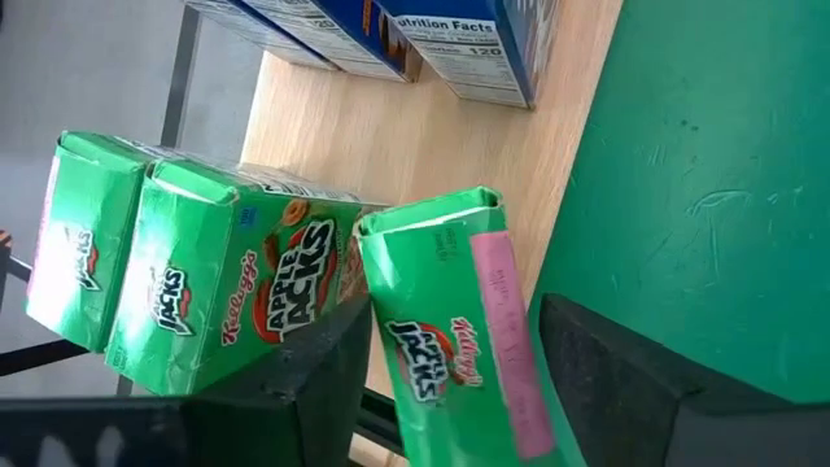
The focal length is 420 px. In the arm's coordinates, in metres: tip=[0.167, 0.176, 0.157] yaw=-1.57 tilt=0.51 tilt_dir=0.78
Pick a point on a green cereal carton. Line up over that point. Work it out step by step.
Green cereal carton: pixel (99, 166)
Spot straight below the gripper: (457, 310)
Error right in the picture ≈ -0.119 m
Error up in the picture ≈ 0.043 m
Picture right, in the arm's axes = (cos(yaw), sin(yaw)) = (cos(-1.57), sin(-1.57)) = (0.001, -1.000)
Picture up, in the arm's axes = (-sin(yaw), cos(yaw)) = (1.000, 0.001)
Move = error right × picture right + error up × picture up = -0.119 × (0.001, -1.000) + 0.043 × (1.000, 0.001) = (0.043, 0.119) m
Goal = tip + move = (0.167, 0.176) + (0.043, 0.119) = (0.210, 0.295) m
Distance to move = √(0.043² + 0.119²) = 0.127 m
Lined up before the move (within 0.02 m)? 0.127 ≥ 0.02, so no
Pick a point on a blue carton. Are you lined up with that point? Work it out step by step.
Blue carton: pixel (483, 39)
Spot straight below the gripper: (457, 310)
Error right in the picture ≈ 0.002 m
Error up in the picture ≈ 0.081 m
Picture right, in the arm's axes = (cos(yaw), sin(yaw)) = (cos(-1.57), sin(-1.57)) = (0.001, -1.000)
Picture up, in the arm's axes = (-sin(yaw), cos(yaw)) = (1.000, 0.001)
Move = error right × picture right + error up × picture up = 0.002 × (0.001, -1.000) + 0.081 × (1.000, 0.001) = (0.081, -0.002) m
Goal = tip + move = (0.167, 0.176) + (0.081, -0.002) = (0.248, 0.174) m
Distance to move = √(0.081² + (-0.002)²) = 0.081 m
Lined up (within 0.02 m)? 0.081 ≥ 0.02, so no
